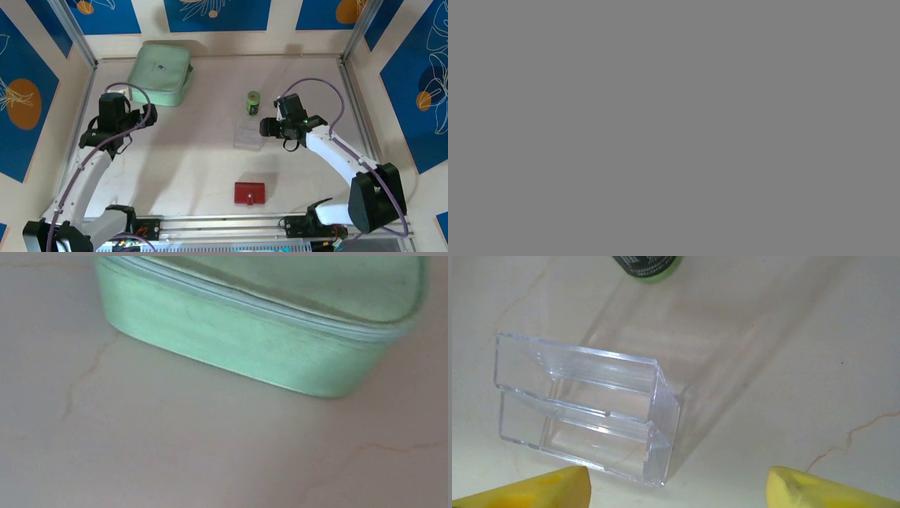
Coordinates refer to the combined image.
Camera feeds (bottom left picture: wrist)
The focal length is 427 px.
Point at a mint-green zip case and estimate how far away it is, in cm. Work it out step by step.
Location: (266, 268)
Opposite edges: (98, 278), (426, 278)
Size in the image = 426 - 98 = 328 px
True size ~ 22.2 cm
Depth = focal length * true size / size in the image = 427 * 22.2 / 328 = 28.9 cm
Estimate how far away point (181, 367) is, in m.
0.331
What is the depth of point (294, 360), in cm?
29.9
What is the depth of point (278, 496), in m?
0.302
